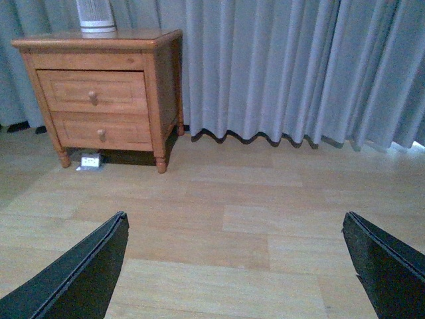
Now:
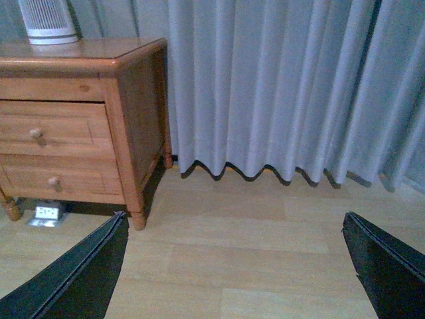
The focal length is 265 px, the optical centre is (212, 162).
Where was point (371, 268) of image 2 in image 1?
on the gripper
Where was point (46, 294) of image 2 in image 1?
on the gripper
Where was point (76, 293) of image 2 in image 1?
on the gripper
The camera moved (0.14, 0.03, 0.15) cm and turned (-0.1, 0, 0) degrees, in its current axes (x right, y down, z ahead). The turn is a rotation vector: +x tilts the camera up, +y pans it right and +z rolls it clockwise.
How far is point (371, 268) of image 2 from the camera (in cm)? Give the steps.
Match in image 1: it moves with the camera, so can't triangulate
Depth by eye ≈ 8.5 cm
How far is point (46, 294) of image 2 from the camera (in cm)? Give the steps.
Match in image 1: it moves with the camera, so can't triangulate
Depth by eye ≈ 6.2 cm
